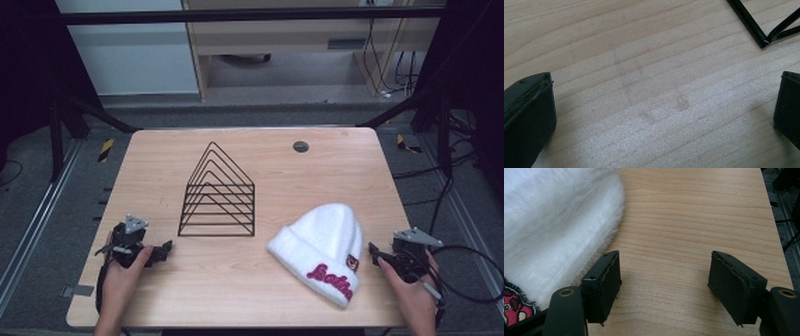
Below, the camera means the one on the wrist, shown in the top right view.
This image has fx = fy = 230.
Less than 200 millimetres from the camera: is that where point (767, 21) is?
yes
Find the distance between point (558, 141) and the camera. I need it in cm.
about 9.8 centimetres
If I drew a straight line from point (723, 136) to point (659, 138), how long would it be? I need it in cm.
about 2.7 centimetres
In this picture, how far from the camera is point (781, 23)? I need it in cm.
about 10.7 centimetres
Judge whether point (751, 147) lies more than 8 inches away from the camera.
no
